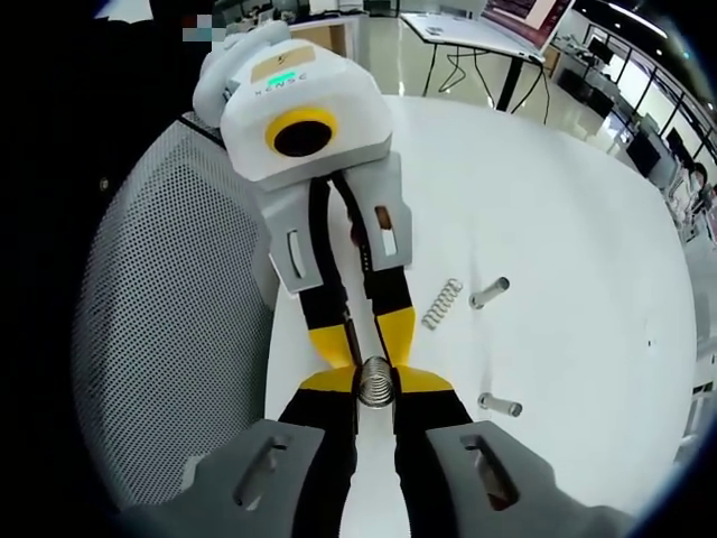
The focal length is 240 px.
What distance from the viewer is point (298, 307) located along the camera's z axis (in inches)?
8.85

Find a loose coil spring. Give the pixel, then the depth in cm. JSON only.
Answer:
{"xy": [443, 304], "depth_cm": 21.9}

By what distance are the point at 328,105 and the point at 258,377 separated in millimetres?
259

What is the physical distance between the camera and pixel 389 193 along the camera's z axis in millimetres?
121

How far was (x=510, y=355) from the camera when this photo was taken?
0.632 feet

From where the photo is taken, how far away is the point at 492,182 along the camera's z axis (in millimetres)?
281

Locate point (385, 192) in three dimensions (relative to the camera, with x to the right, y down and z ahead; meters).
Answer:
(0.010, -0.038, 0.121)

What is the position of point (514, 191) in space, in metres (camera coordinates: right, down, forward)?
(0.206, -0.104, 0.274)

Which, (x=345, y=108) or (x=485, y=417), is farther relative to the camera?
(x=485, y=417)

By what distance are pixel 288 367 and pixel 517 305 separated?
9.44 inches

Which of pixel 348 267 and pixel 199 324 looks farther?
pixel 348 267

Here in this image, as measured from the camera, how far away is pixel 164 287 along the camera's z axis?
0.451 ft

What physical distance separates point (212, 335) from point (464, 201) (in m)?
0.313

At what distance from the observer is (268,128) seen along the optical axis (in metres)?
0.066

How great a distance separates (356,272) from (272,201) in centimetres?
13.0

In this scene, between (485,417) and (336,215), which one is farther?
(336,215)

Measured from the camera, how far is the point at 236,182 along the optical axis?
209mm

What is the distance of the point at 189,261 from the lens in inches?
6.42

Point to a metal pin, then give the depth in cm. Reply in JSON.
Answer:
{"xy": [490, 294], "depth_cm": 18.1}
